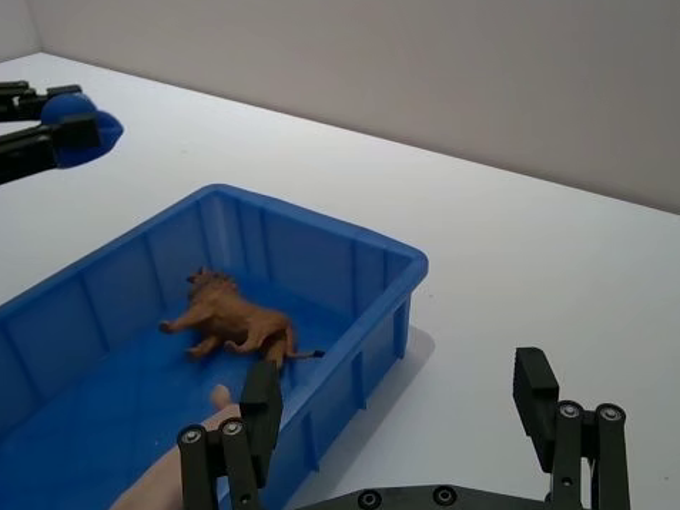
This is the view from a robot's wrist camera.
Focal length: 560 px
Of pixel column 335, row 190 and pixel column 20, row 495, which lies nearer to the camera?
A) pixel column 20, row 495 B) pixel column 335, row 190
A

What is the depth value of the box floor located at column 84, row 433?
A) 33 cm B) 16 cm
A

Could you figure out which of pixel column 294, row 456 and pixel column 325, row 44 is farther away?
A) pixel column 294, row 456 B) pixel column 325, row 44
B

Guess how far pixel column 295, row 378 is from the lens.
A) 75 cm B) 35 cm
B

Which is nearer in depth, pixel column 204, row 487 or pixel column 338, row 80?
A) pixel column 338, row 80 B) pixel column 204, row 487
B

Tell me the distance between the box floor located at column 84, row 433 and pixel column 338, row 80.
A) 45 cm B) 12 cm C) 6 cm D) 23 cm
A

